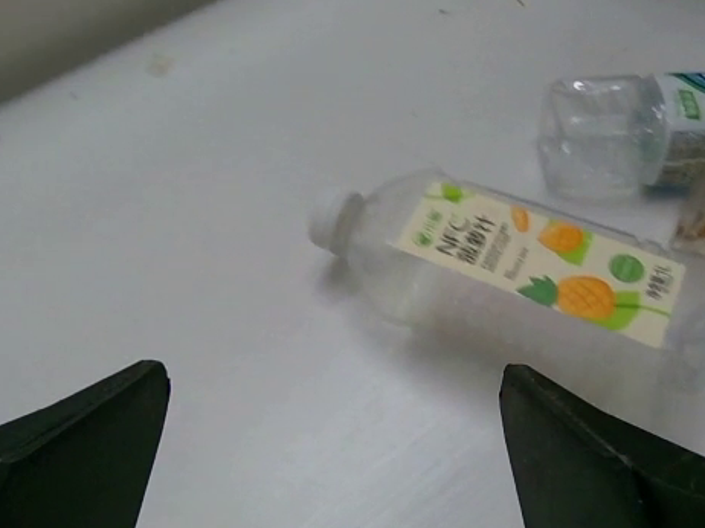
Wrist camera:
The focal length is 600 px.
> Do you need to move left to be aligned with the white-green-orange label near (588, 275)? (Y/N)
N
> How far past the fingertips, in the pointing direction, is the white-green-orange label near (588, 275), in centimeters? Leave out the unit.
12.2
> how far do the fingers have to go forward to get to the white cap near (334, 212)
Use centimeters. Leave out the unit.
19.5
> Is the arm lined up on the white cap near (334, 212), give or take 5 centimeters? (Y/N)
N
